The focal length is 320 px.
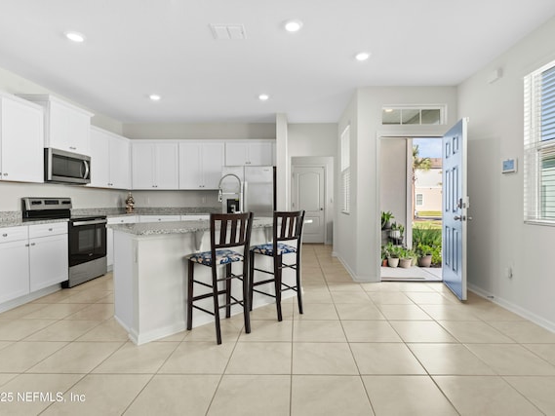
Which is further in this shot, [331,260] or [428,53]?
[331,260]

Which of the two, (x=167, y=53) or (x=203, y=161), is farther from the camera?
(x=203, y=161)

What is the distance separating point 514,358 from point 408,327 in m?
0.78

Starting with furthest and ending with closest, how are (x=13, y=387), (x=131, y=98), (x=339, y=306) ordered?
1. (x=131, y=98)
2. (x=339, y=306)
3. (x=13, y=387)

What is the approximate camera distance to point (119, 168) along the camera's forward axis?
5.85m

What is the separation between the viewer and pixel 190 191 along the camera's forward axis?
6.47 metres

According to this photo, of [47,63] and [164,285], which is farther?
[47,63]

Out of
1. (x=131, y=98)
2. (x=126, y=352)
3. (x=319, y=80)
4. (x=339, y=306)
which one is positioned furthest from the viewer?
(x=131, y=98)

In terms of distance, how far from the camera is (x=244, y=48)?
333 cm

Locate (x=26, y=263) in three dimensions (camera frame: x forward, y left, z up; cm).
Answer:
(357, 267, -59)

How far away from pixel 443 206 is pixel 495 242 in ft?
2.64

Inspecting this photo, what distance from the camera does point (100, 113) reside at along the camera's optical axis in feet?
18.9

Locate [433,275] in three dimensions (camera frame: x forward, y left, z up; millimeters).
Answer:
(4757, -2336, -1006)

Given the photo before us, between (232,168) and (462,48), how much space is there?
3.86 meters

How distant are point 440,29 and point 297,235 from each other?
2343mm

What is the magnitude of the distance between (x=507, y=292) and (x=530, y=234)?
0.70 m

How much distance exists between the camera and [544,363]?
6.98ft

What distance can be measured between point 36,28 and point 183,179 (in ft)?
11.2

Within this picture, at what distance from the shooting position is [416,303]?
3451 mm

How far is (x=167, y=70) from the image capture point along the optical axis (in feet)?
12.9

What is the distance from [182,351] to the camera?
7.87 feet

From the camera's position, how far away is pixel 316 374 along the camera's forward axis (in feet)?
6.71

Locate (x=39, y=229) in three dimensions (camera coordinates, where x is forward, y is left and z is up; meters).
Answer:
(3.76, 2.68, -0.24)
